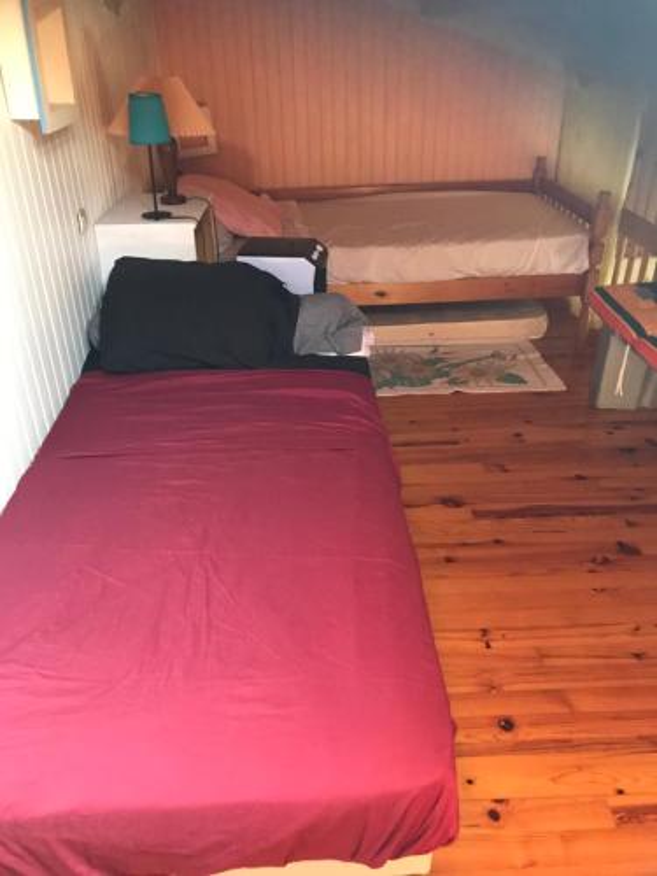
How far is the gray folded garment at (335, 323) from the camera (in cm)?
244.5
